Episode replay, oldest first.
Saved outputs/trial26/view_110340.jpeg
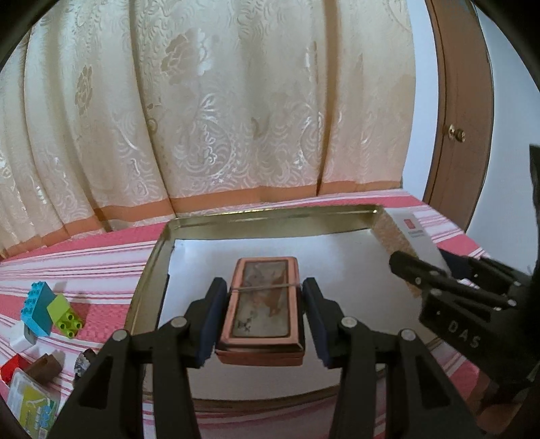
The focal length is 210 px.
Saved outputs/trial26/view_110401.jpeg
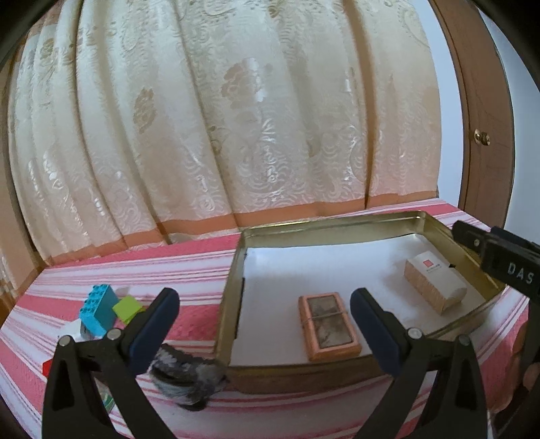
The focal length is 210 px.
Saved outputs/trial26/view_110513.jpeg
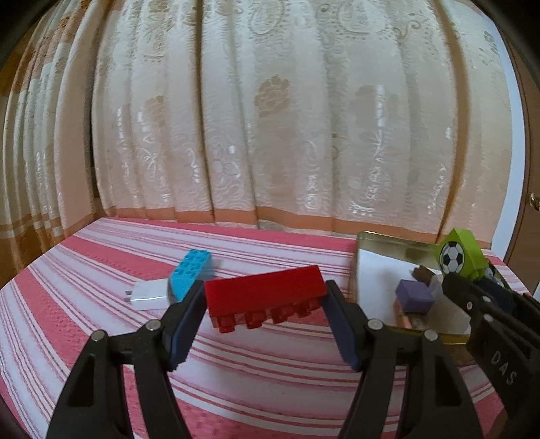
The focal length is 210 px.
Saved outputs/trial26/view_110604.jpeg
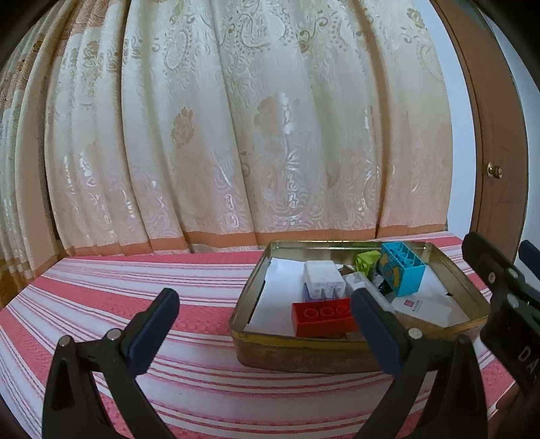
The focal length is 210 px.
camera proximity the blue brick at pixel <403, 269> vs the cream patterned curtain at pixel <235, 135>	The blue brick
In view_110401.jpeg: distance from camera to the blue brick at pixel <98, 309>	17.7 cm
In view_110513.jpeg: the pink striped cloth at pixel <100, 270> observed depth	26.5 cm
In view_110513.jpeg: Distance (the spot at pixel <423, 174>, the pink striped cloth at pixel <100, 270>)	62.9 cm
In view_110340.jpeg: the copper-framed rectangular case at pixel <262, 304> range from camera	10.4 cm
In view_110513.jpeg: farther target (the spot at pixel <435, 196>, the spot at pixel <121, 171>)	The spot at pixel <121, 171>
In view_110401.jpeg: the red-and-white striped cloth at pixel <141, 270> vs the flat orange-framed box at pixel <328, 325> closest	The flat orange-framed box
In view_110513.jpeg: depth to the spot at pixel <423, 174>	31.8 cm
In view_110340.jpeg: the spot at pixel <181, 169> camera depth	30.2 cm
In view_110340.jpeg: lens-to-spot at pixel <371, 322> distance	15.9 cm
